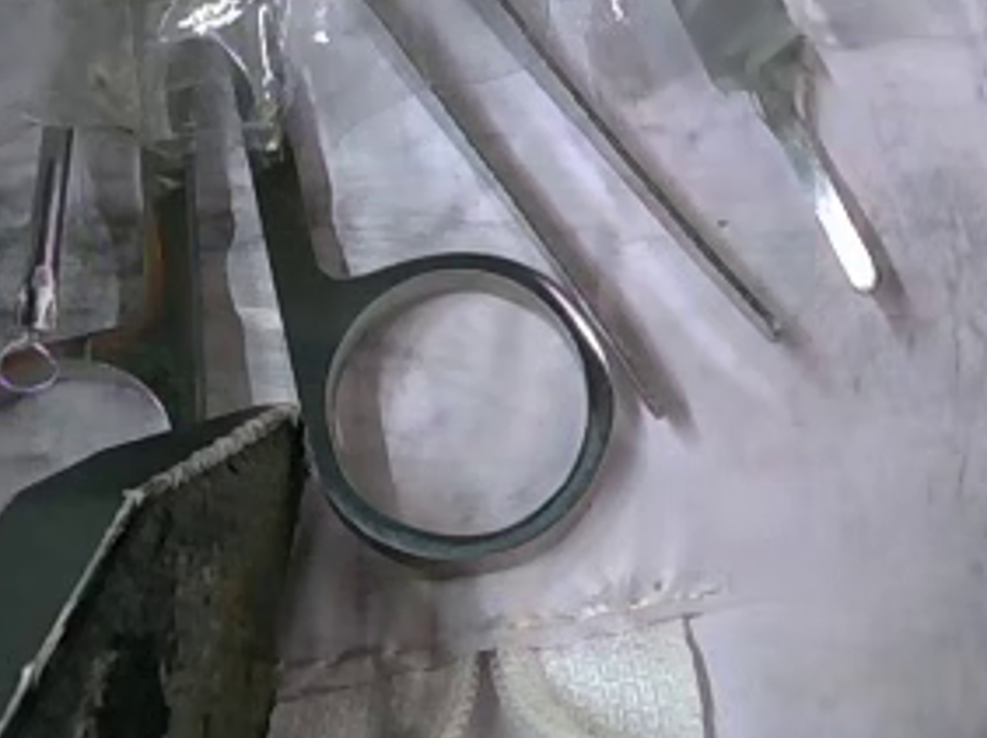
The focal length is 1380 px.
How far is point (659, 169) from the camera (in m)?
0.105
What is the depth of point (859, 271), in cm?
10.0
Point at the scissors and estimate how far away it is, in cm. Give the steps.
Pixel: (334, 316)
Opposite edges: (292, 358), (574, 301)
Size in the image = sqrt((574 - 292)^2 + (358 - 301)^2) = 288 px
Actual size: about 2.0 cm
Depth = focal length * actual size / size in the image = 1380 * 2.0 / 288 = 9.6 cm
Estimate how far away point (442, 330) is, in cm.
9.9
